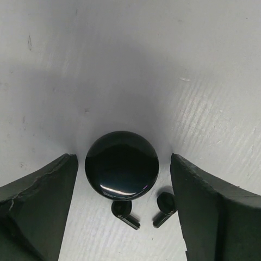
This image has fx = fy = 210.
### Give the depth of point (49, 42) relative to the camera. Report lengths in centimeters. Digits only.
12.8

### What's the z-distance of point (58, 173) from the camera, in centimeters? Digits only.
10.9

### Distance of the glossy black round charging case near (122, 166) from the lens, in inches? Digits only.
5.3

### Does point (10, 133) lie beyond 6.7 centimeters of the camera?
Yes.

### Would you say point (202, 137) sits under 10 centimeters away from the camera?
No.

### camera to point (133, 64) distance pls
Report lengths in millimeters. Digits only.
133

